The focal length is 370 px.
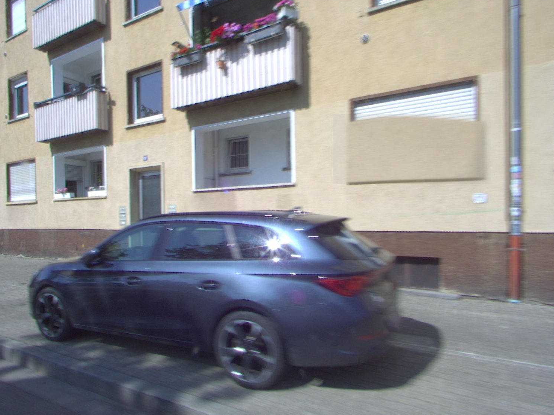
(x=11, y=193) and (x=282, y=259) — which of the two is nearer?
(x=282, y=259)

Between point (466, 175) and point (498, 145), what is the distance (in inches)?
22.2

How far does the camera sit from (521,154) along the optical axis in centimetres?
549

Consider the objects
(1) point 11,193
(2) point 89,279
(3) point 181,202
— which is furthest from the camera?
(1) point 11,193

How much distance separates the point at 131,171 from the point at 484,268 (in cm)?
805

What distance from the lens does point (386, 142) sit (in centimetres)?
1151

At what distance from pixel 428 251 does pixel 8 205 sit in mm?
13636

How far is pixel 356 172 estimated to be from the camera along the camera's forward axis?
6.69 meters

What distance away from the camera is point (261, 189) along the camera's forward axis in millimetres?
7502

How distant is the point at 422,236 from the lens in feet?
19.9

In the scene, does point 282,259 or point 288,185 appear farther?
point 288,185

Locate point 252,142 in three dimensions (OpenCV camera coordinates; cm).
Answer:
(-62, -152, 898)

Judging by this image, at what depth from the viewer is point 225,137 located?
30.9ft

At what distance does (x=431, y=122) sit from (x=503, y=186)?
1404 millimetres

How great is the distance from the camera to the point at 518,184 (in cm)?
552

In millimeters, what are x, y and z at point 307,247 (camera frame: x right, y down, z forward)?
(245, 319, 2994)

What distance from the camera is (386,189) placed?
634 centimetres

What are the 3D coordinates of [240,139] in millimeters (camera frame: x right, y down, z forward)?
(-951, -1690, 9480)

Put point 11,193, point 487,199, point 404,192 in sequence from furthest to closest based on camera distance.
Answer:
point 11,193 → point 404,192 → point 487,199

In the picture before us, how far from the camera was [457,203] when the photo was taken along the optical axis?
19.2 feet

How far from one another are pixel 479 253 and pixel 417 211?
1038mm

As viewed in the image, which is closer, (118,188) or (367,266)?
(367,266)

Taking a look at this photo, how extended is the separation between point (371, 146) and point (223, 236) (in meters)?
7.81
